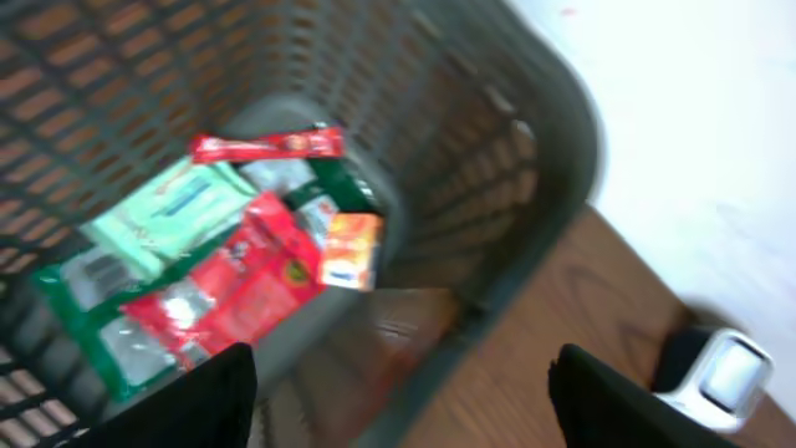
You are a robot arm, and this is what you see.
Q1. If a caption for this image read 'the pale green packet at (183, 205) is on the left, the red snack packet at (314, 143) is on the right', would the caption contain an error? Return JSON.
A1. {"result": "no"}

Q2. Sweeping a vertical line from the image's left edge toward its right, would it reach the red snack packet at (314, 143) before the pale green packet at (183, 205)? Return JSON.
A2. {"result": "no"}

